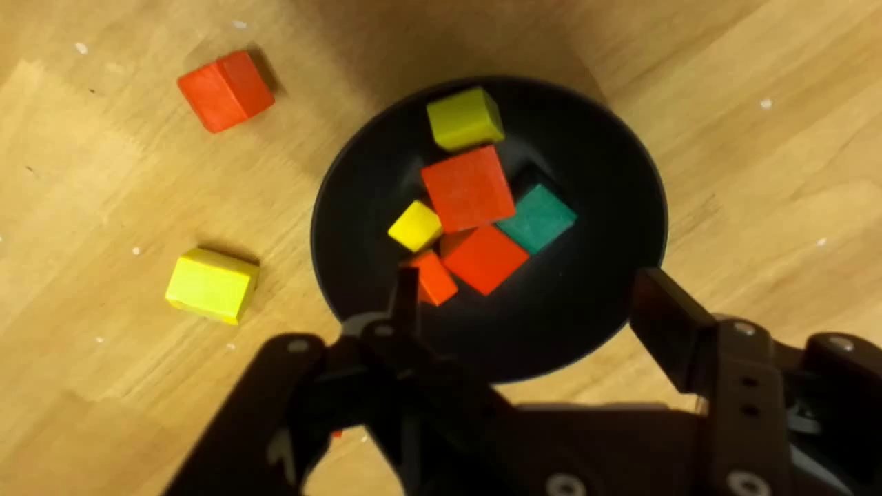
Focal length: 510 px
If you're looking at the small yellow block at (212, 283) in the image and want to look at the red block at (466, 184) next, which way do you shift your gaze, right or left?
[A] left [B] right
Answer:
B
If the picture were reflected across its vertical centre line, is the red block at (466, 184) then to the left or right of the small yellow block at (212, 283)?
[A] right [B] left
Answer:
B
